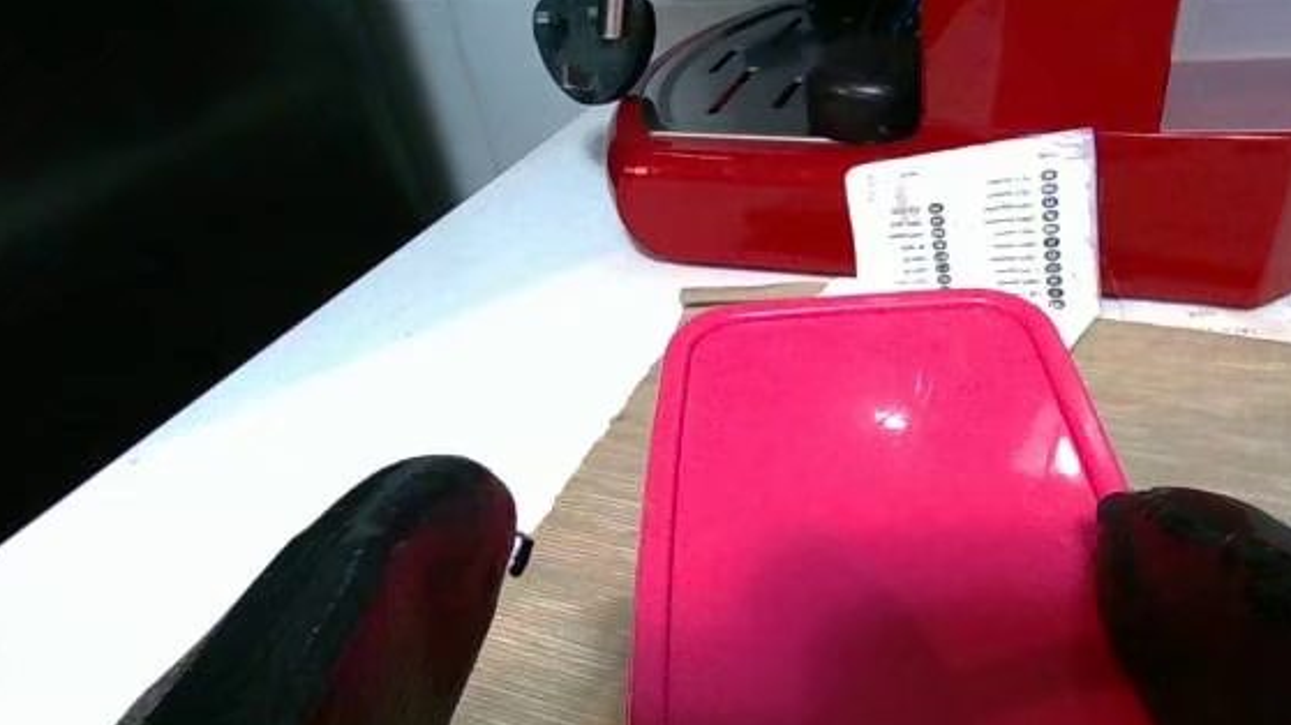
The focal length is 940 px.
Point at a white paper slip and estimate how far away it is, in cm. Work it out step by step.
Pixel: (987, 215)
Opposite edges: (855, 237), (1095, 237)
Apparent span = 1095 − 855 = 240 px
Physical span ≈ 6.9 cm
Distance from the camera = focal length × physical span / apparent span = 940 × 6.9 / 240 = 27.0 cm
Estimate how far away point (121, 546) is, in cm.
24.2
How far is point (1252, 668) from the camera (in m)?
0.07
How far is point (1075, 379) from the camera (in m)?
0.14
